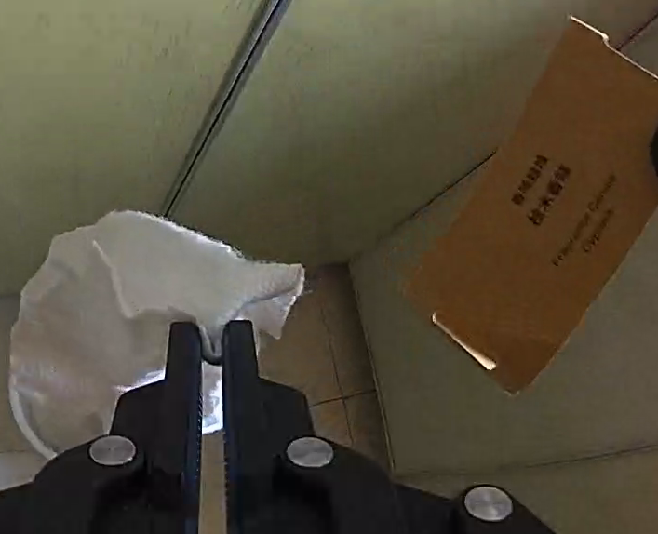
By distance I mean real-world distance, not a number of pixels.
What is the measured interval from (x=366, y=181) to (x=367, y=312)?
0.944 ft

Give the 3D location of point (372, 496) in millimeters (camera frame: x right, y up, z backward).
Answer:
(7, -31, -75)

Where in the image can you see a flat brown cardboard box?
[540, 239]

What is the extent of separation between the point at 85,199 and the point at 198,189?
0.11 metres

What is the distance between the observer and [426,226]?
2.352 ft

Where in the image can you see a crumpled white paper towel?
[140,290]

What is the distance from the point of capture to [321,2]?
324mm

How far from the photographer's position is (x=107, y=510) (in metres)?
0.07

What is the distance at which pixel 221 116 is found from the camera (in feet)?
1.38

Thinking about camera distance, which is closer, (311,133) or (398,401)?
(311,133)

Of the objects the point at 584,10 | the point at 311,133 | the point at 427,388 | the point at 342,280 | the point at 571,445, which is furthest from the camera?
the point at 342,280

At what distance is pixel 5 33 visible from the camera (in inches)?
10.32

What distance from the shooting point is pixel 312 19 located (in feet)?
1.11

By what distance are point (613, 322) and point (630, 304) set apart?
0.083 ft

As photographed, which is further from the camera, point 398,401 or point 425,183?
point 398,401

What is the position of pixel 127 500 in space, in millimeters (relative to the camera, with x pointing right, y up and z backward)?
(-27, -34, -72)

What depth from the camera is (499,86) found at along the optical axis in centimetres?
48.7

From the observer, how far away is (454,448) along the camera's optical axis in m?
0.71

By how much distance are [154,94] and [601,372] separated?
1.538 feet
